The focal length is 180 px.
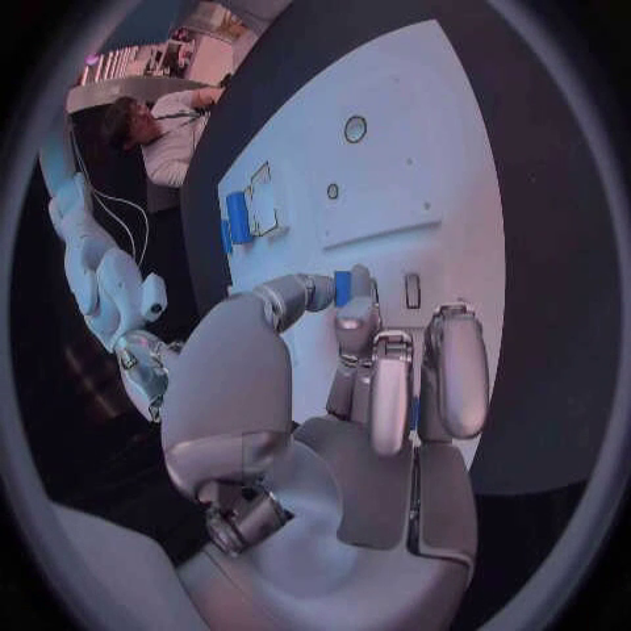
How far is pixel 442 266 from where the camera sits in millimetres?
118

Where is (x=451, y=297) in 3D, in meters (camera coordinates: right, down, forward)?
(0.104, -0.011, 0.118)

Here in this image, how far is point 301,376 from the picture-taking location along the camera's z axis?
0.839 ft

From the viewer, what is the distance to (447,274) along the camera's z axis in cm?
11.7

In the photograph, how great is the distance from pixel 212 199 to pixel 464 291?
416 mm

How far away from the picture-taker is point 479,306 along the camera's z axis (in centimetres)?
10.7

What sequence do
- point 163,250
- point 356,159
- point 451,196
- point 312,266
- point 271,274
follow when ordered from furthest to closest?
point 163,250 > point 271,274 > point 312,266 > point 356,159 > point 451,196

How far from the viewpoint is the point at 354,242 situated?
0.158 m

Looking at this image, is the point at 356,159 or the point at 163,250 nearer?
the point at 356,159

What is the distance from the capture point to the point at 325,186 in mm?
155

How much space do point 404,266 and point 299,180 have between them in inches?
5.13

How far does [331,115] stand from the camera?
13.1 centimetres

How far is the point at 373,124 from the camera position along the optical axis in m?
0.114

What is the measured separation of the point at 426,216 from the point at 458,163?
4.4cm

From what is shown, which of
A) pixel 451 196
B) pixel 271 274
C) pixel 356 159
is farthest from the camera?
pixel 271 274

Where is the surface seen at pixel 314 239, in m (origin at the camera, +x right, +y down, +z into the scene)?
(-0.004, -0.062, 0.182)

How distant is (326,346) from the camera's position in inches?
8.38

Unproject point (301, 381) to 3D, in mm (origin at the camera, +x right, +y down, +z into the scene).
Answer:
(-25, 79, 259)

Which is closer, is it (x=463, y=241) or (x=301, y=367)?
(x=463, y=241)

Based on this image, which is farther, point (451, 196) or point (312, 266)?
point (312, 266)

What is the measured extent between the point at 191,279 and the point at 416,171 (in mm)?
589

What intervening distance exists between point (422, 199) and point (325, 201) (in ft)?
0.287

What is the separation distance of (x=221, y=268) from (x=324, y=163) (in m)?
0.268
